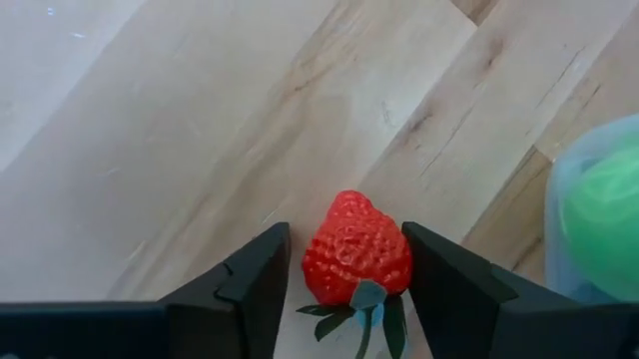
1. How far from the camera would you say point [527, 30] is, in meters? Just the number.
0.122
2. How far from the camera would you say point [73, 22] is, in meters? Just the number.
0.103
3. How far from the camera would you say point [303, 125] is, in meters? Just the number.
0.112
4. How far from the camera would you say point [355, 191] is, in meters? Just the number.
0.110
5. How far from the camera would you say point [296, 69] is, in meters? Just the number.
0.112
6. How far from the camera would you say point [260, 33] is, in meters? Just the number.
0.110
